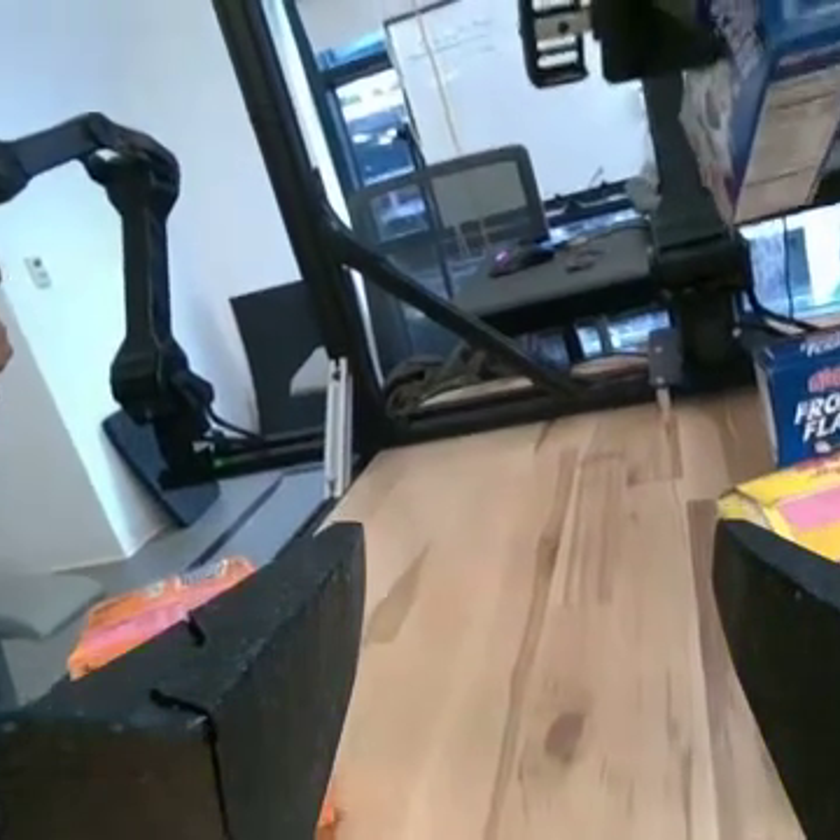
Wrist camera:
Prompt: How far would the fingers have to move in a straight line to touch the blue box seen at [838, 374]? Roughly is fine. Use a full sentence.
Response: The distance separating the blue box seen at [838, 374] from the fingertips is 32 cm.

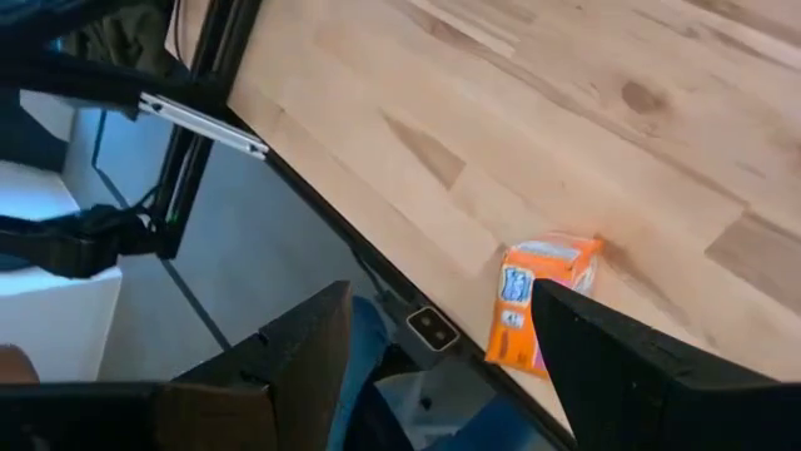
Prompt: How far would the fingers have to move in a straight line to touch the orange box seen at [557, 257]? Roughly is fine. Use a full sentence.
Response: The distance separating the orange box from the fingertips is 14 cm.

